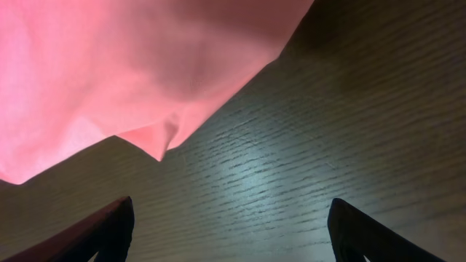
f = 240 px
Seen from the wrist camera, the pink garment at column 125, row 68 sits off the gripper axis vertically, at 45 mm up.
The gripper's remaining advance to be level with the pink garment is 76 mm.
The pink garment lies to the gripper's left.
